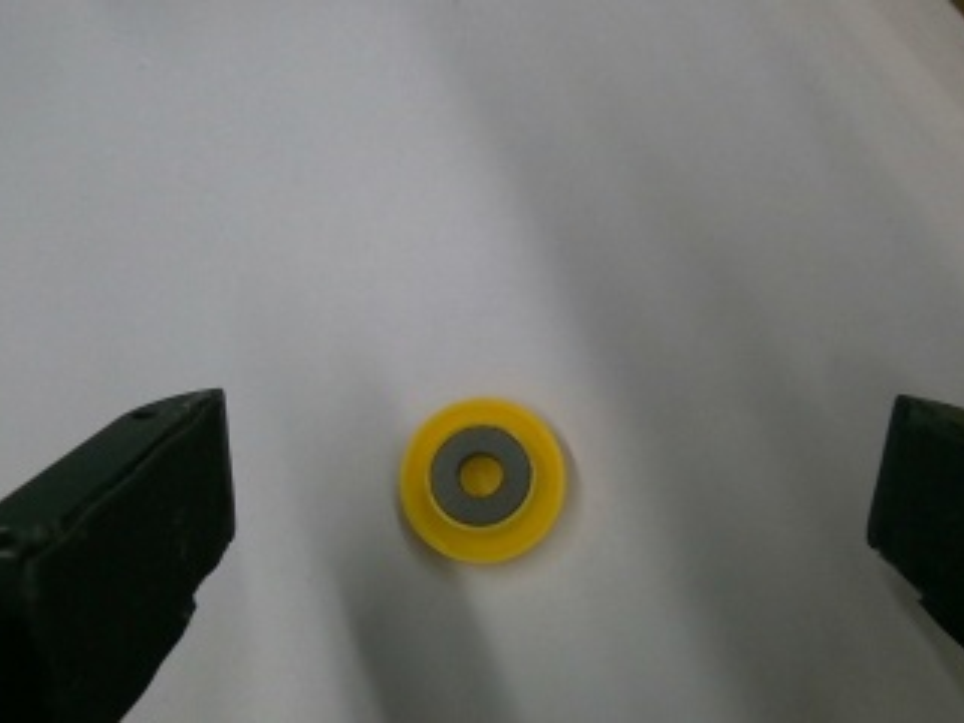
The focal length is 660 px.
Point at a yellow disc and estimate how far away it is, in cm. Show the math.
Pixel: (492, 543)
Edges: (402, 480), (564, 480)
Apparent size = 564 - 402 = 162 px
True size ≈ 3.0 cm
Distance from the camera = focal length × true size / apparent size = 660 × 3.0 / 162 = 12.2 cm
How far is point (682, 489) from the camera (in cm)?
12.0
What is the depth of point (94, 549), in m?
0.061
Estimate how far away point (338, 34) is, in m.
0.169
